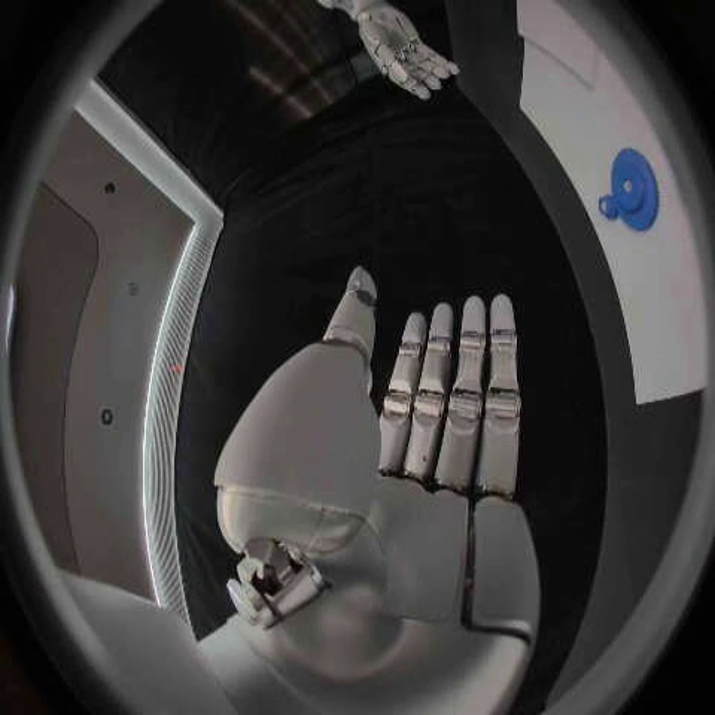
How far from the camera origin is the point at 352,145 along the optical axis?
3.165 feet

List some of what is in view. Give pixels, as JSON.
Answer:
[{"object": "gear", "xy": [630, 188]}, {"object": "flat palm", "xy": [404, 492]}]

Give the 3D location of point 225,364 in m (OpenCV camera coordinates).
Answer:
(-0.646, 0.021, 0.837)

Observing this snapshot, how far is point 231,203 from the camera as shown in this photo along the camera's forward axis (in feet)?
4.62

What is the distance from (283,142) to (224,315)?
44.94 inches

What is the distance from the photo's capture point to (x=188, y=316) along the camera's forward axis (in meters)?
1.06

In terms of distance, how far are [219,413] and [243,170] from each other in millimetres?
1539

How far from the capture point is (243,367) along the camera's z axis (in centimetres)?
78.4

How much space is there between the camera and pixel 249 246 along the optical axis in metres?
1.06

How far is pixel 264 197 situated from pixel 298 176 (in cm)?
30.7

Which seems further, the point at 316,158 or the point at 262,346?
the point at 316,158

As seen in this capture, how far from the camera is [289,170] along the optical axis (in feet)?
3.76

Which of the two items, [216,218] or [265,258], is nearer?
[265,258]

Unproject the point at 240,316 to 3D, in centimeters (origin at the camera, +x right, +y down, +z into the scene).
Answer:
(-60.8, -17.1, 90.6)

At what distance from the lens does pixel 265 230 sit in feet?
3.38

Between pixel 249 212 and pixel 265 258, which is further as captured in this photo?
pixel 249 212

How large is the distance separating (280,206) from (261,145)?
62.6 cm

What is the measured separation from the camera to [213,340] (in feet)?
3.01
